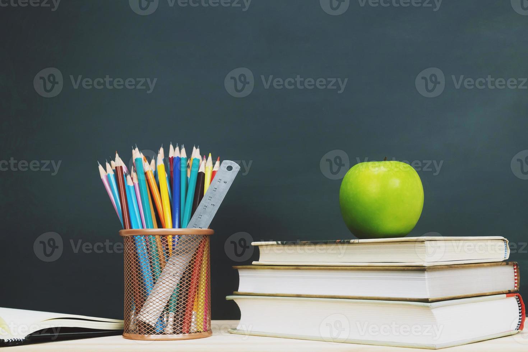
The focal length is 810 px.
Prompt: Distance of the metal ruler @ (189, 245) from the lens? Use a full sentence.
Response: The depth of the metal ruler @ (189, 245) is 746 millimeters.

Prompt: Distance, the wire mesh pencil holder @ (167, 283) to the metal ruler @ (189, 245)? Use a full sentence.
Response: distance from the wire mesh pencil holder @ (167, 283) to the metal ruler @ (189, 245) is roughly 40 millimeters

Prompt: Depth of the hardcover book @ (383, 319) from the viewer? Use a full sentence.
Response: As far as I can tell, the hardcover book @ (383, 319) is 686 millimeters from the camera.

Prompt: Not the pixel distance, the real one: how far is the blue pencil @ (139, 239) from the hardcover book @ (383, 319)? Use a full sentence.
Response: The 3D distance between the blue pencil @ (139, 239) and the hardcover book @ (383, 319) comes to 233 millimeters.

